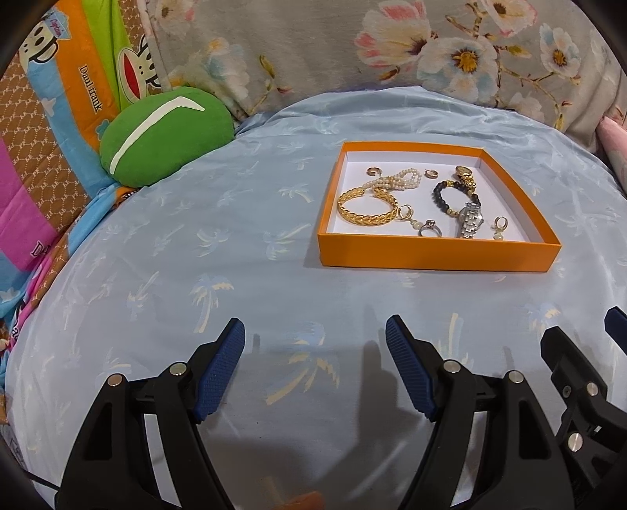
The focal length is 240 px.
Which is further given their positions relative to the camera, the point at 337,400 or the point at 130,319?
the point at 130,319

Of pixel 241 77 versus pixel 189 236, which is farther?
pixel 241 77

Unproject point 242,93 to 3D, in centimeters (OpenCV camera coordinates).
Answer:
(-18.5, -42.3, 50.9)

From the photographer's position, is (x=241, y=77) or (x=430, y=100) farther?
(x=241, y=77)

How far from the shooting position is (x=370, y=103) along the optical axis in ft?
1.41

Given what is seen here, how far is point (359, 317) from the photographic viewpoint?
0.15m

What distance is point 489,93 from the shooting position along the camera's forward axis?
1.243 ft

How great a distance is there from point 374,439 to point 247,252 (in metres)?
0.18

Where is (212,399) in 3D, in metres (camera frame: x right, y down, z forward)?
(-0.035, 0.050, 0.068)

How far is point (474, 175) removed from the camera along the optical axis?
26.1cm

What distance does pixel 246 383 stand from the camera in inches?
4.99

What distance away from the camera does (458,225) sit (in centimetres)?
19.8

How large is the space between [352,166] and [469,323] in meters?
0.25

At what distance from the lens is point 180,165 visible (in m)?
0.45

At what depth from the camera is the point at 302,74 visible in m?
0.46

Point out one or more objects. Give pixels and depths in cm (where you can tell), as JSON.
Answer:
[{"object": "limp black bead bracelet", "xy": [455, 194]}, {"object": "small silver ring", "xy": [429, 230]}, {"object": "pale blue palm-printed bedsheet", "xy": [235, 243], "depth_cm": 22.7}, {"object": "silver link-strap watch", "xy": [469, 220], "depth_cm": 18.1}, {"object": "gold braided bangle", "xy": [366, 208]}, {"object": "white pearl strand", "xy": [396, 181]}]

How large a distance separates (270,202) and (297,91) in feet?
1.34

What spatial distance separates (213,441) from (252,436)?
25 millimetres
